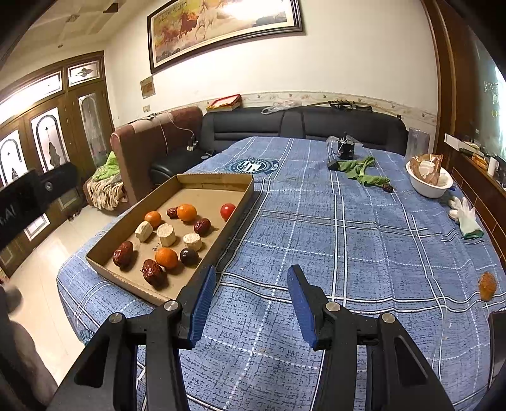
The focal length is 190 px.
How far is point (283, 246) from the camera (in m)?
0.28
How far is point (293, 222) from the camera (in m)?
0.32
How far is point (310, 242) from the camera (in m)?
0.28
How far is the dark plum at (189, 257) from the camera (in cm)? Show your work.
Physical size ~ 2.6 cm
Endpoints: (186, 248), (192, 266)
Size in pixels = sqrt((192 - 186)**2 + (266 - 248)**2) = 19 px
Distance from the camera = focal length * physical size / size in pixels = 190 * 2.6 / 19 = 26.0 cm
